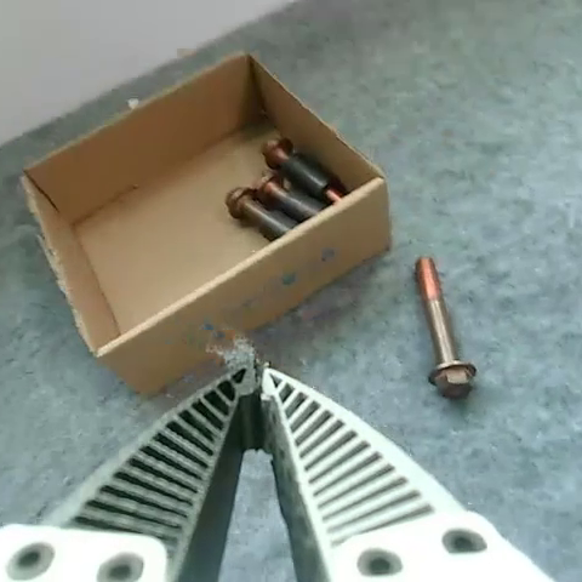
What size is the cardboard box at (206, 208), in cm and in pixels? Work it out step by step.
Real size: about 15.7 cm
Edges: (67, 295), (333, 131)
Size in the image = sqrt((333 - 67)^2 + (295 - 131)^2) = 312 px
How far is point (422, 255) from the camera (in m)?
0.288
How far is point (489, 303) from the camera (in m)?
0.263
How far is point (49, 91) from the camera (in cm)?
42.1
